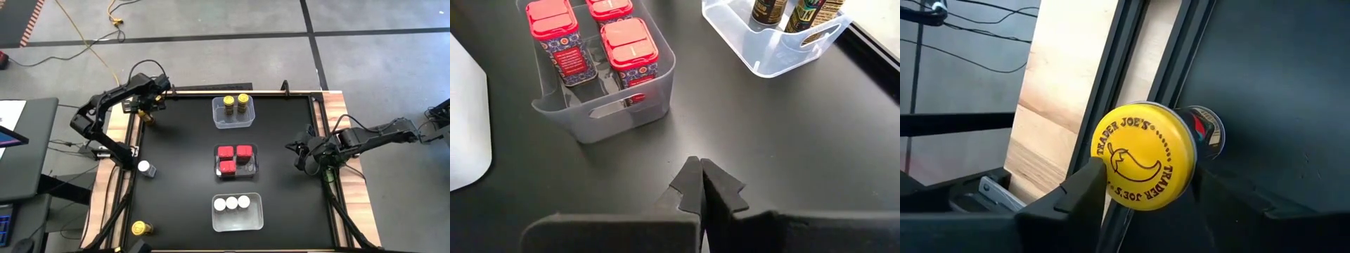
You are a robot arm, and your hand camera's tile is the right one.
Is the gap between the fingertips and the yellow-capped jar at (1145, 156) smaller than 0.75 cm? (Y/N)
N
